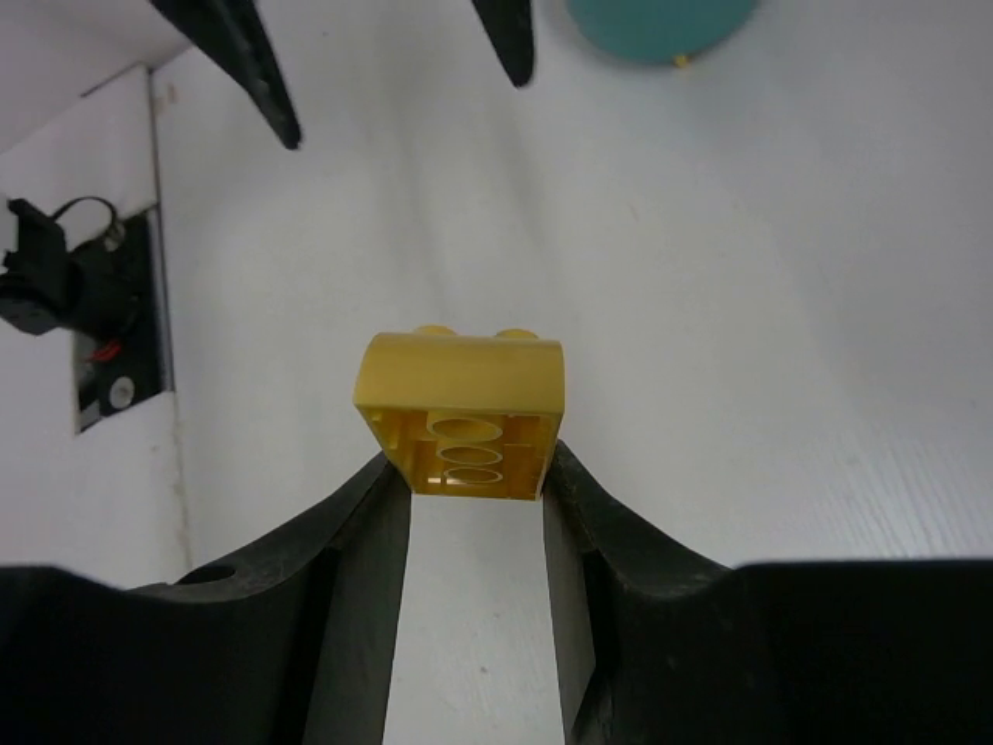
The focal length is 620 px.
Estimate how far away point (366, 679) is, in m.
0.096
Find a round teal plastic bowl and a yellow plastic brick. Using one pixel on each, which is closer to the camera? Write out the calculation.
Round teal plastic bowl: at (632, 30), depth ≈ 40.3 cm
Yellow plastic brick: at (463, 412), depth ≈ 9.4 cm
Depths: 9.4 < 40.3
Closer: yellow plastic brick
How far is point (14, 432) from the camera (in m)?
0.616
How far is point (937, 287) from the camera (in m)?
0.338
